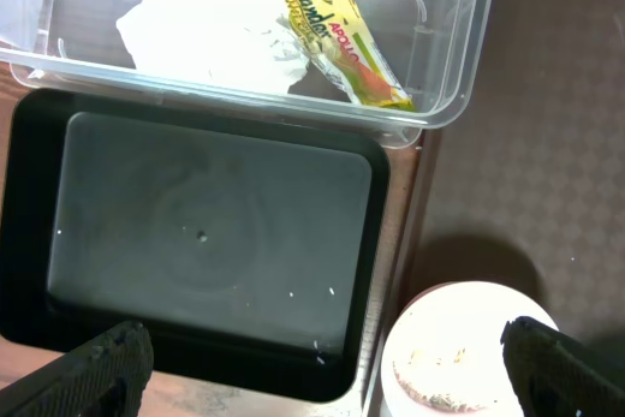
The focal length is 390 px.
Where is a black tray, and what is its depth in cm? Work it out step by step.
Pixel: (191, 219)
Endpoints: (2, 211), (371, 274)
Size in the image = sqrt((371 - 2)^2 + (274 - 211)^2) = 374 px
True size: about 27.4 cm
Distance from the camera = focal length * true size / size in the image = 390 * 27.4 / 374 = 28.6 cm
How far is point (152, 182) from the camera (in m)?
0.311
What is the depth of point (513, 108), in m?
0.289
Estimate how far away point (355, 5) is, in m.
0.278
